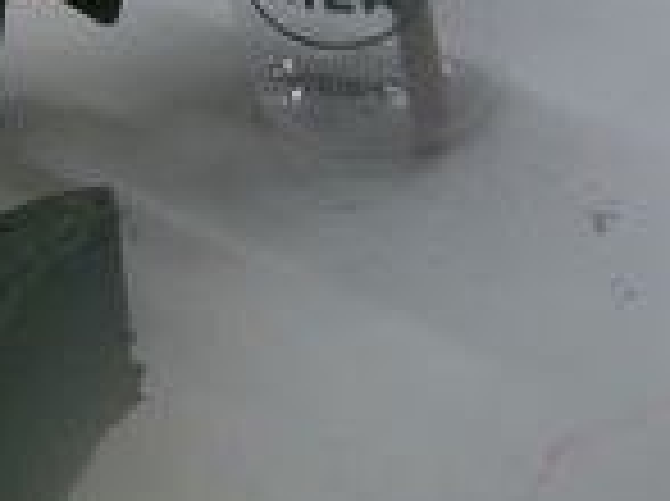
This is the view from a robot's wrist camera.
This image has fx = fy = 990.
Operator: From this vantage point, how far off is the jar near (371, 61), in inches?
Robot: 8.8 inches
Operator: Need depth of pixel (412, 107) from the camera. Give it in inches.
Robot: 9.3 inches
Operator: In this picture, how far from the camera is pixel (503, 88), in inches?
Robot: 10.6 inches
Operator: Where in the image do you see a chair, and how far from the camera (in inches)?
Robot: not in this picture
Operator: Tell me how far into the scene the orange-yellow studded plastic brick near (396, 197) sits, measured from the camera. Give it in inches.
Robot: no orange-yellow studded plastic brick visible
